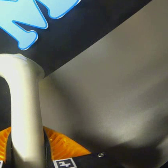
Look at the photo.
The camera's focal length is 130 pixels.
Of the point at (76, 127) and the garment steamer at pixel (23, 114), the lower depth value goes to the garment steamer at pixel (23, 114).
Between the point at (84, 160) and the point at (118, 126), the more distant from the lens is the point at (118, 126).
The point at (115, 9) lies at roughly 43.8 cm from the camera.
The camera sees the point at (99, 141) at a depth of 19.3 cm.
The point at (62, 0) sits 37.6 cm from the camera.
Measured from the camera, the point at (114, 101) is 21.2 cm away.
